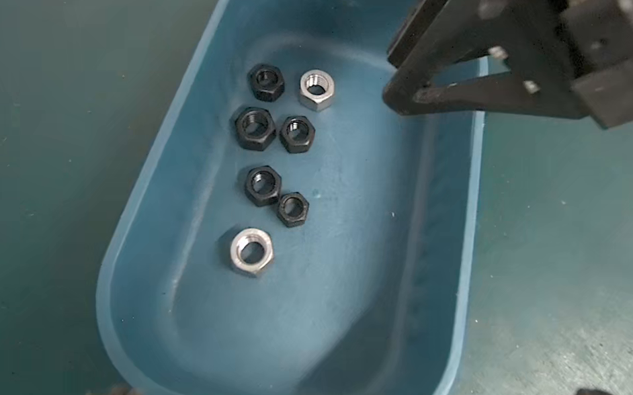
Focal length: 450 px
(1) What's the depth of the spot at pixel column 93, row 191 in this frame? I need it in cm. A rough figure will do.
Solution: approximately 28 centimeters
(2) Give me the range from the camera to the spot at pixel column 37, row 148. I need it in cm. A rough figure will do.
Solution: approximately 29 centimeters
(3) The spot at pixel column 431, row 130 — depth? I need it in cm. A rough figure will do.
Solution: approximately 30 centimeters
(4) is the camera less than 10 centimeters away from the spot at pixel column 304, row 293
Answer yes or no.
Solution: no
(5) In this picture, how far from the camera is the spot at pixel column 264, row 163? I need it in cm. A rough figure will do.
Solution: approximately 29 centimeters
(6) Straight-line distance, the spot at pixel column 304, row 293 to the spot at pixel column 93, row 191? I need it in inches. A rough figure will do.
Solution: approximately 5 inches
